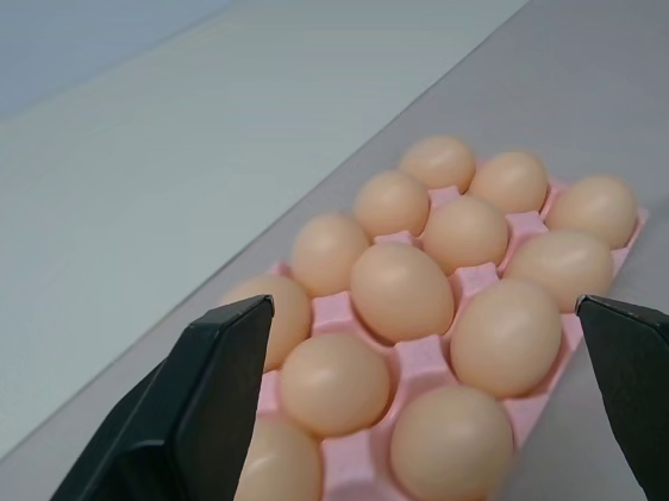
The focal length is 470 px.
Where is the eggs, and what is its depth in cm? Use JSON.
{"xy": [401, 289], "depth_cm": 18.4}
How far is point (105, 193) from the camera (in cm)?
35.6
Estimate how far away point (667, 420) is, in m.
0.074
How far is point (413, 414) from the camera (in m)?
0.155
